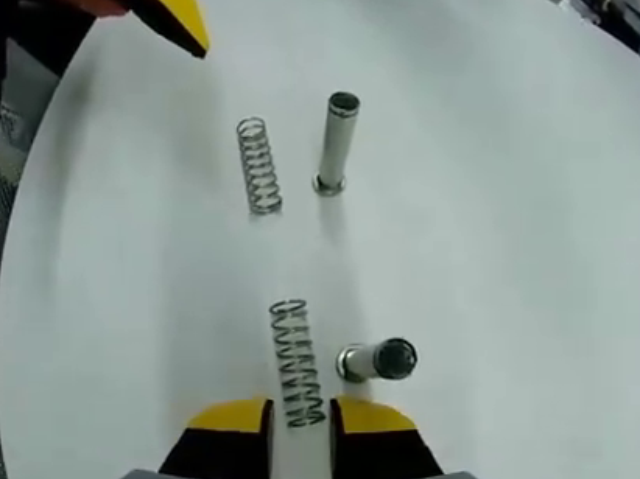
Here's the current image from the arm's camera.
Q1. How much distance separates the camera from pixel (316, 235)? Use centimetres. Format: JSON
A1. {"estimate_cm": 15.3}

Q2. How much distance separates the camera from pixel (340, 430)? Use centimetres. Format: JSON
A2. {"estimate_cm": 8.2}

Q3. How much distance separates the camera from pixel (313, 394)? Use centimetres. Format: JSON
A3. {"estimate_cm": 12.4}

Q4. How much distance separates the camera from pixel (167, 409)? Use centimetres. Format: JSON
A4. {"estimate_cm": 11.4}

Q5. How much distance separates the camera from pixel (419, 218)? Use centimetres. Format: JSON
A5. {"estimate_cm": 16.3}

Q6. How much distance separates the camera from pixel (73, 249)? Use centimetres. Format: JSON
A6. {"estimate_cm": 13.8}

